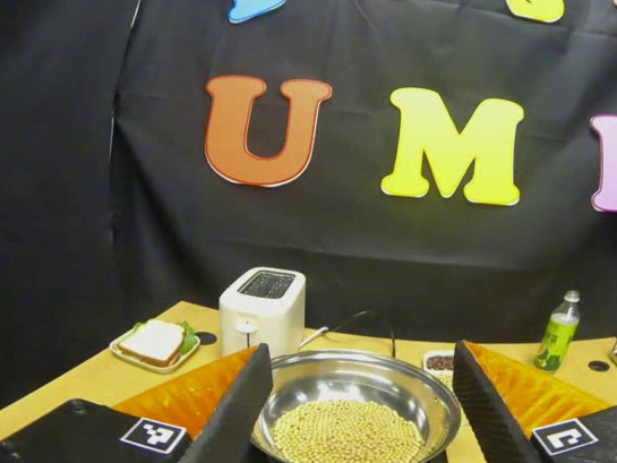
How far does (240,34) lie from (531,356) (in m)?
1.138

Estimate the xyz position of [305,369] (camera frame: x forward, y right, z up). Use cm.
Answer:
(48.6, -1.2, -22.5)

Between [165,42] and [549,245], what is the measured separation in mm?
1191

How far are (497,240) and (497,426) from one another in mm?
815

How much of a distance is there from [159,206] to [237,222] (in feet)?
0.735

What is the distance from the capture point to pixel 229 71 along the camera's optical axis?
0.838 meters

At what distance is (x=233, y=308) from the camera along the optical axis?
1.858ft

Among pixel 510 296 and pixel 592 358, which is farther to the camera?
pixel 510 296

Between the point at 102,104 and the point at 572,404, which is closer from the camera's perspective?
the point at 572,404

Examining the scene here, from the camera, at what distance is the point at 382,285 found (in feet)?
2.831

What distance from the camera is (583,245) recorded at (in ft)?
2.363

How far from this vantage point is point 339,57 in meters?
0.806

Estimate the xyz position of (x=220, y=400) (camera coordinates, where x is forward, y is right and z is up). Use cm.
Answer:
(10.4, -3.1, -6.2)

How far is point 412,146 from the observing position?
2.670 ft

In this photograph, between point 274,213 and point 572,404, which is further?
point 274,213

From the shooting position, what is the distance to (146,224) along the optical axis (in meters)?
0.914

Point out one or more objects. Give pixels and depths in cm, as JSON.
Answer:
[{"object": "small plate", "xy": [183, 354], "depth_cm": 60.0}, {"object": "white toaster", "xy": [263, 310], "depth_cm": 56.4}, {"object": "steel pot", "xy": [353, 416], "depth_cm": 43.5}]

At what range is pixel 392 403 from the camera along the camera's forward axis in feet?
1.483
